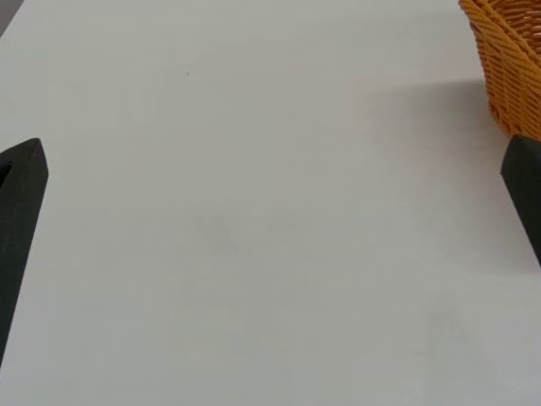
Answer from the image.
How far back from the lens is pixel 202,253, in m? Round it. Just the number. 0.38
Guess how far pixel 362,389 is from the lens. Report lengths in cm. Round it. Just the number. 31
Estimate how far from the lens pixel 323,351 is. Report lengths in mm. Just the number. 326
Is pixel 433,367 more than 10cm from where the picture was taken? Yes
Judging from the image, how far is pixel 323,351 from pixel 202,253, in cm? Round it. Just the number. 10
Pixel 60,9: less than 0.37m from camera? No
